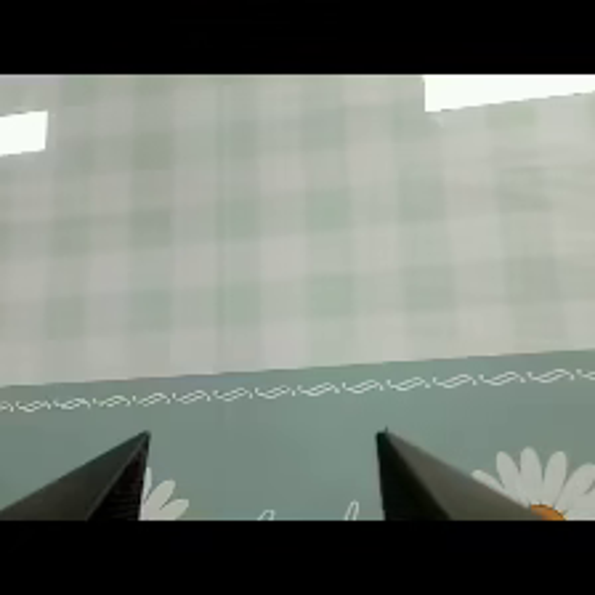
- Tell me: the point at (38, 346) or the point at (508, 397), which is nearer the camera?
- The point at (508, 397)
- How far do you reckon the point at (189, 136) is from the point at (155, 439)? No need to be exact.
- 278mm
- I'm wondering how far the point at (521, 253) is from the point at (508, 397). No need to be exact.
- 117mm
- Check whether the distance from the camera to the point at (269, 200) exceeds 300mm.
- Yes
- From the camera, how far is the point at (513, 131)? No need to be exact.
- 515mm
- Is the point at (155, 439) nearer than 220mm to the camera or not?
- No
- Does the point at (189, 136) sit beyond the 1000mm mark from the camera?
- No
